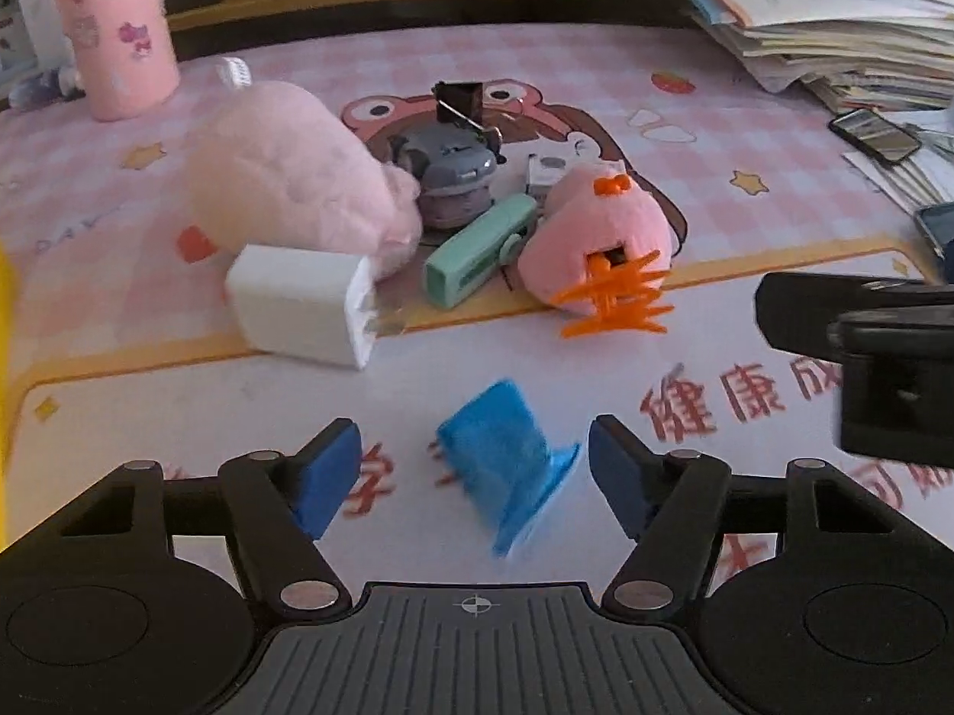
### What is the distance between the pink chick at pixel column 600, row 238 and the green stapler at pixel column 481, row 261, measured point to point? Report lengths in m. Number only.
0.055

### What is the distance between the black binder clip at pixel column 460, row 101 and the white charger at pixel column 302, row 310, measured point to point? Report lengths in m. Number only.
0.173

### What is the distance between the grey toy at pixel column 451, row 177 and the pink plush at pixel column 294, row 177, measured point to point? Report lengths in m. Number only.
0.072

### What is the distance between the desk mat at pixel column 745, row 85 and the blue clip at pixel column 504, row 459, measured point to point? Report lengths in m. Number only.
0.418

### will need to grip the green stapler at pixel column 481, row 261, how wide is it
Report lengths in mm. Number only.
24

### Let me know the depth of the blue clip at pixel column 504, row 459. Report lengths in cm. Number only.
18.0

